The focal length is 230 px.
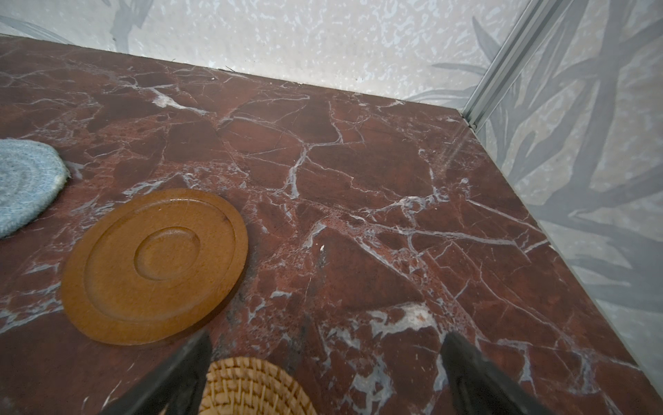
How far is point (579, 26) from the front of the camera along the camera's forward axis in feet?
0.99

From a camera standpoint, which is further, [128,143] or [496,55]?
[496,55]

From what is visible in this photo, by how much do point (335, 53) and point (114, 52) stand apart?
321 mm

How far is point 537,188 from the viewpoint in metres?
0.34

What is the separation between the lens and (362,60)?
391mm

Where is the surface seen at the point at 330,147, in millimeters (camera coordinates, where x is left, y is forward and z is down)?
(-10, 281, -69)

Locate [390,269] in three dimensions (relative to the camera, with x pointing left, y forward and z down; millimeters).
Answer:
(-56, 194, 47)

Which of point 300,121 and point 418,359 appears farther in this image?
point 300,121

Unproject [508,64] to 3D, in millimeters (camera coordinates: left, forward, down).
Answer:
(-296, 371, -215)

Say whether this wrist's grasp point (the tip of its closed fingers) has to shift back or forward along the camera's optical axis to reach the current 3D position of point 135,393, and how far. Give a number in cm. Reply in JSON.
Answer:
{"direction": "back", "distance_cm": 3.0}

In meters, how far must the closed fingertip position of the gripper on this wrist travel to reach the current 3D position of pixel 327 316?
0.07

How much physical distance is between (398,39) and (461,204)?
27.4cm

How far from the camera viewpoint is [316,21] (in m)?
0.35

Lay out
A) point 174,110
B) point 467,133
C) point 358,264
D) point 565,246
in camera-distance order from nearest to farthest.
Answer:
point 358,264, point 174,110, point 565,246, point 467,133

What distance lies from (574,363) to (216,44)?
1.746ft

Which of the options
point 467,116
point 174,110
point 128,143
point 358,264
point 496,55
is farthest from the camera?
point 467,116

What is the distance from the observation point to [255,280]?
0.17m

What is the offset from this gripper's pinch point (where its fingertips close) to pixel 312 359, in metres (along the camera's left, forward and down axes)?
(0.005, 0.052, 0.037)

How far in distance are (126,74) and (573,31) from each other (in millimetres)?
586

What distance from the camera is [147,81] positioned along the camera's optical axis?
0.30 m

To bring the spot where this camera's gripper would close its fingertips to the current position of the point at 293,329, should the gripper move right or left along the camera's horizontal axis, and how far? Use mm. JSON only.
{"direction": "left", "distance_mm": 18}

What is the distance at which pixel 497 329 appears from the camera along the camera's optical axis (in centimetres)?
17.8

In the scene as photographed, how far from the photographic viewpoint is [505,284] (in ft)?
0.67

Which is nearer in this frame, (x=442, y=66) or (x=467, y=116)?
(x=442, y=66)

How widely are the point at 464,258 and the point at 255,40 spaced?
402 mm

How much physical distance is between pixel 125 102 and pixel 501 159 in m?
0.55

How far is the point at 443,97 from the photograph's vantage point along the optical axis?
43.7cm
